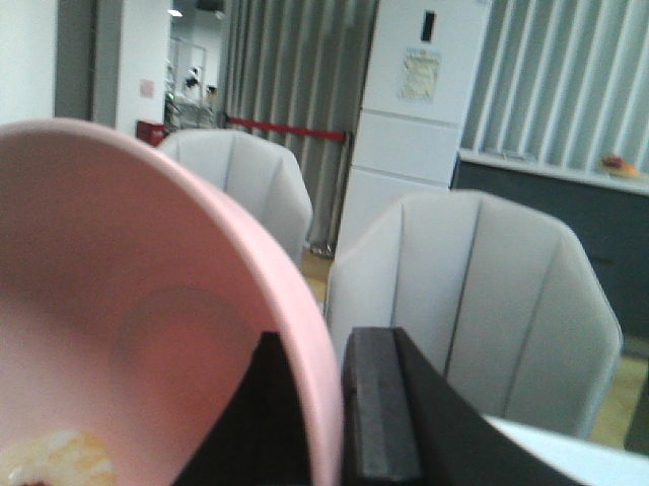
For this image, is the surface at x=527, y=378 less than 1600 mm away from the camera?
Yes
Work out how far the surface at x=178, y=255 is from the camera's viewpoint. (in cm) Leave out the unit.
14.7
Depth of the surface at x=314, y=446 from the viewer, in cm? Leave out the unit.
8.1
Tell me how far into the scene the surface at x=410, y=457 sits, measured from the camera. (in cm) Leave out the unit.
8.0
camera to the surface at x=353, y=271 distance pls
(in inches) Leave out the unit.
34.9
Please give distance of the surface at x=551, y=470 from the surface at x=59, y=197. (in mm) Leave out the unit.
126
